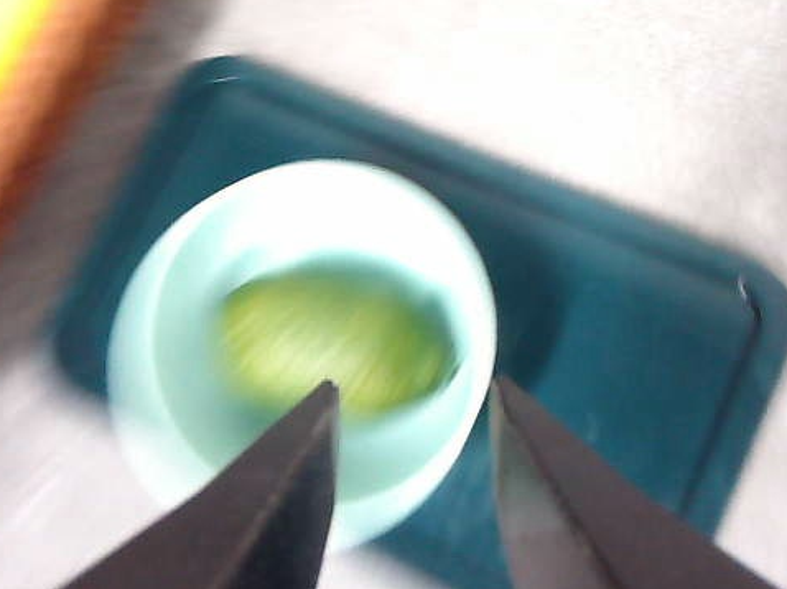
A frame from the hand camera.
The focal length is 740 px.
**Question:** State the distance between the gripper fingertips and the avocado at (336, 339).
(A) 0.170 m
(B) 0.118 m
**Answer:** (B) 0.118 m

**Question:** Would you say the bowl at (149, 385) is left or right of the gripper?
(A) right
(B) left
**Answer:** (B) left

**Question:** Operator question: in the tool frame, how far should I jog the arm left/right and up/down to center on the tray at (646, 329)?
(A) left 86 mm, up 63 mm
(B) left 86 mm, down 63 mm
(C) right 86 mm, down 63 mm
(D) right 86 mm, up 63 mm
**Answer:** (C) right 86 mm, down 63 mm

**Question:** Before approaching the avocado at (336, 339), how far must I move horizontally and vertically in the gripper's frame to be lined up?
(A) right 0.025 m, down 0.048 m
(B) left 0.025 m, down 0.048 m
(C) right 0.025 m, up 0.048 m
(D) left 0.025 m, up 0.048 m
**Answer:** (B) left 0.025 m, down 0.048 m

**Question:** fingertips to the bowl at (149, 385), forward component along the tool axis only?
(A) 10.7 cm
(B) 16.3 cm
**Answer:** (A) 10.7 cm

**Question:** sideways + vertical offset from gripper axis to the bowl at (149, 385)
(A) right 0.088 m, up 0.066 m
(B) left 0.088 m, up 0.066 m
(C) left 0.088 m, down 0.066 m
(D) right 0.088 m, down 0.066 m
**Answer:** (C) left 0.088 m, down 0.066 m

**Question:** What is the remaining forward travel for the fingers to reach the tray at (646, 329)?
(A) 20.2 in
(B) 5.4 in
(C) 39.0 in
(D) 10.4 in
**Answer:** (B) 5.4 in

